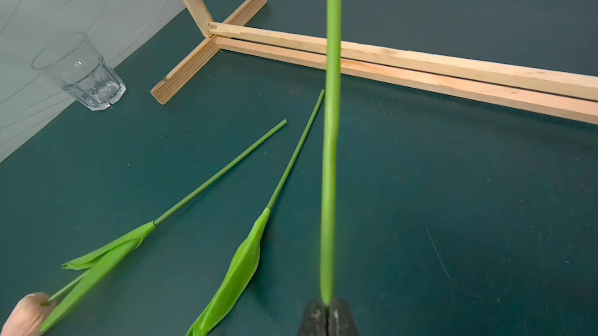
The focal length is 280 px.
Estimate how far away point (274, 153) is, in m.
0.327
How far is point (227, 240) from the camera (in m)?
0.275
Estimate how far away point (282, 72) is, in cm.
41.8
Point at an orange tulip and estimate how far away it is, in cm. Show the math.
Pixel: (27, 317)
Edges: (11, 313), (39, 330)
Size in the image = sqrt((39 - 11)**2 + (330 - 313)**2) = 33 px
Physical size ~ 2.8 cm
Depth = focal length * physical size / size in the image = 280 * 2.8 / 33 = 23.8 cm
